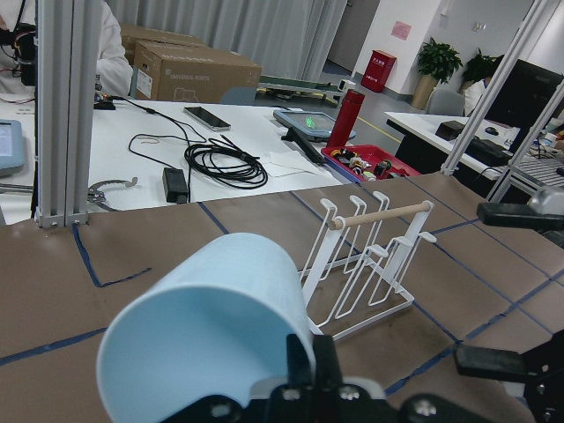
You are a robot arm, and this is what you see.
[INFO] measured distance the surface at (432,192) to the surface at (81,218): 96.1cm.
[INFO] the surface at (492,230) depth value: 112.2cm.
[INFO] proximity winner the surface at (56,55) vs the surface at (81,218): The surface at (56,55).
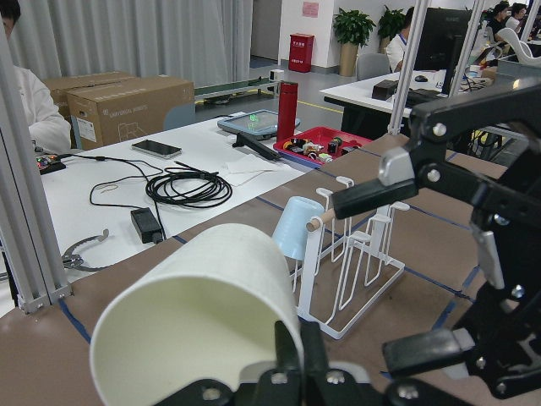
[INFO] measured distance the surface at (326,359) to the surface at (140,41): 405.0cm.
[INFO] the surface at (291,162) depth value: 128.6cm.
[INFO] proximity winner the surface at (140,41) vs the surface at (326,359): The surface at (326,359).
